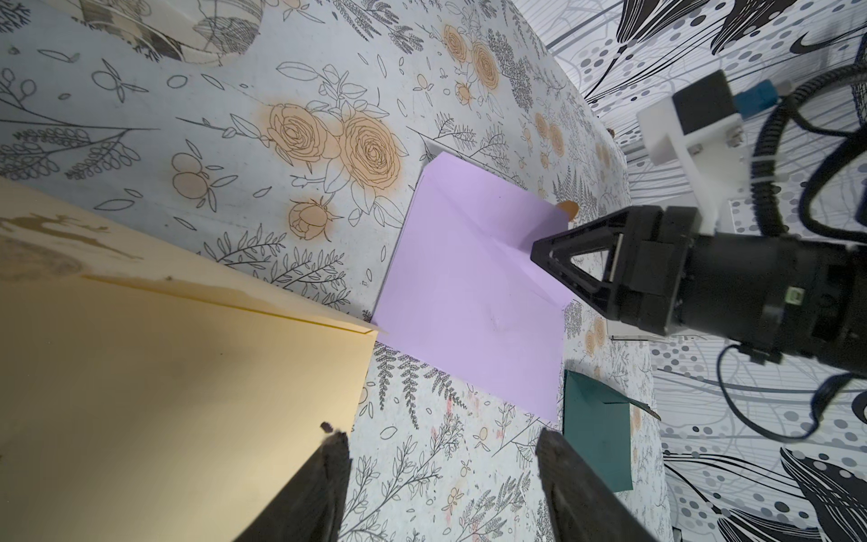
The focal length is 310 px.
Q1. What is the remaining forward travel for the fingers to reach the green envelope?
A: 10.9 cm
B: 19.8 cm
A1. B

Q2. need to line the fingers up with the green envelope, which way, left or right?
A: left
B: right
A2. B

